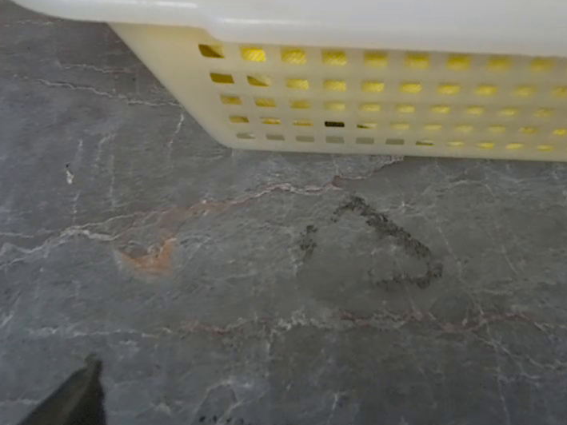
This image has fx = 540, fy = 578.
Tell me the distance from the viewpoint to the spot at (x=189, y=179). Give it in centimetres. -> 21.1 centimetres
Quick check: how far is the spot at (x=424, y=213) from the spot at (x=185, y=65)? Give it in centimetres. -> 10.0 centimetres
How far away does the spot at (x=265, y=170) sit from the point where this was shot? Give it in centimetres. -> 21.0 centimetres
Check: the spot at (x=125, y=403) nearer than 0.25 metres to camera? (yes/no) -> Yes
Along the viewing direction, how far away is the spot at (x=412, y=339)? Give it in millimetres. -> 177 millimetres
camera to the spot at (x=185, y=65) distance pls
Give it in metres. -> 0.145 metres
